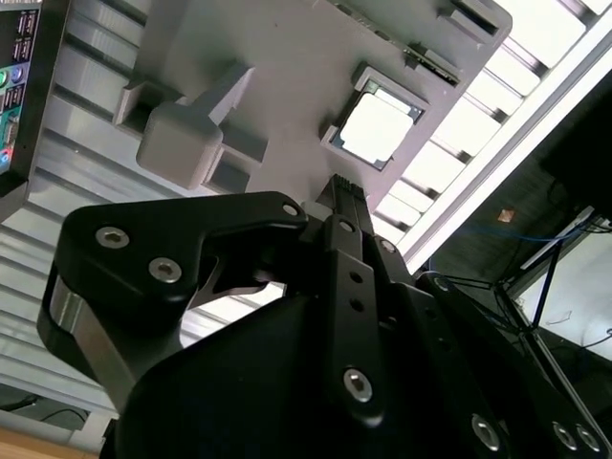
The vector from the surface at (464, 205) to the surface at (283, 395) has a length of 0.307 m.
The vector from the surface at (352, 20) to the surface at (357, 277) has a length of 0.217 m.
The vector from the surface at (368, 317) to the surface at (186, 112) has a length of 0.120 m.
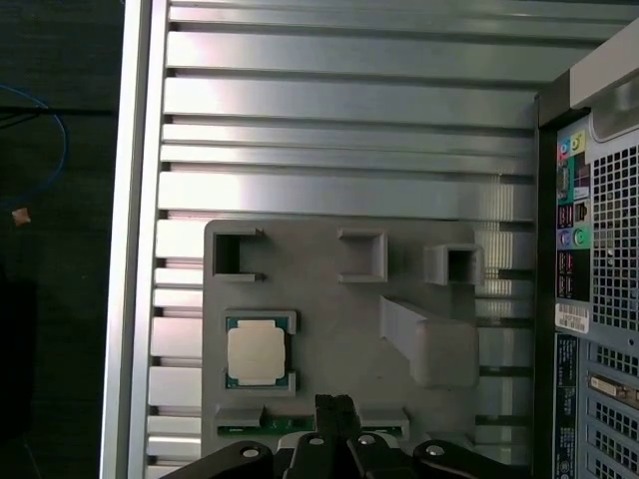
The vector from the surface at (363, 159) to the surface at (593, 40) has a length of 0.221 m.
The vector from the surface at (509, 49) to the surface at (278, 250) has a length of 0.258 m.
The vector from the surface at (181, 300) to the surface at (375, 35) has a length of 0.274 m.
